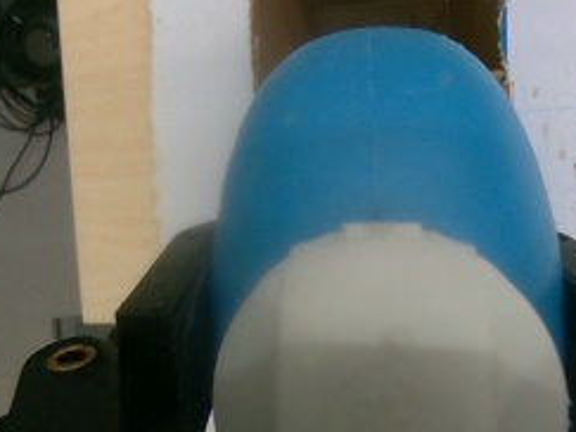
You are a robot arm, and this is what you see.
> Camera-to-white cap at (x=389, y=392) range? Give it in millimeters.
It's roughly 54 mm from the lens.
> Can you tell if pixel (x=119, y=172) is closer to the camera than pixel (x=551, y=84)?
no
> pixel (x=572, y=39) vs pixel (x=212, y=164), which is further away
The more distant is pixel (x=212, y=164).
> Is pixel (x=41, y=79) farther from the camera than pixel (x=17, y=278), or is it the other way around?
That would be pixel (x=17, y=278).
